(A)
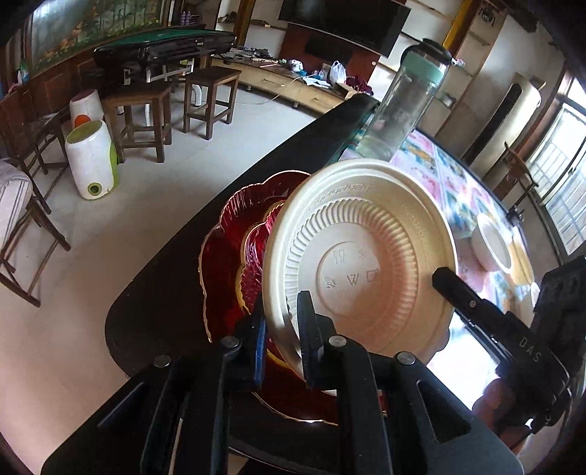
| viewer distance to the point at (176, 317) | 14.8 cm |
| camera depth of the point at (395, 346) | 13.6 cm |
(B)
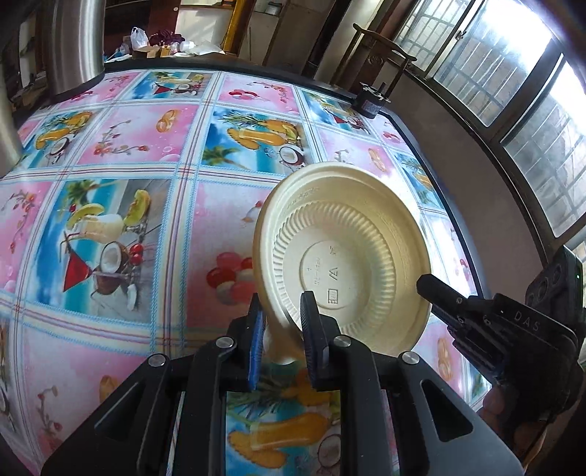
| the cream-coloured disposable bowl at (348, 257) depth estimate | 17.0 cm |
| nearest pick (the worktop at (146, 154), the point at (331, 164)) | The point at (331, 164) |
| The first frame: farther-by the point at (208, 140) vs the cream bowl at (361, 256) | 125.9 cm |
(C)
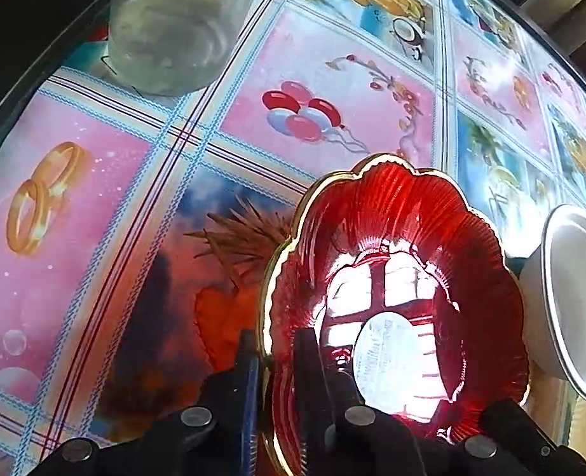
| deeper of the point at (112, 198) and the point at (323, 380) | The point at (112, 198) |
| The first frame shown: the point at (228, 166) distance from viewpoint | 131.8 cm |
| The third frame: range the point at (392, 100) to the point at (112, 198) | 18.1 cm |
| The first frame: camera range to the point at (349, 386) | 5.4 cm |
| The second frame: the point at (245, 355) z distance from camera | 7.1 cm |
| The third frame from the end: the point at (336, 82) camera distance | 180.0 cm |
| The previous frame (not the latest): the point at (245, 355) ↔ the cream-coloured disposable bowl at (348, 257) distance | 12.2 cm |
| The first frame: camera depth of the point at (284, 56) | 198.5 cm |
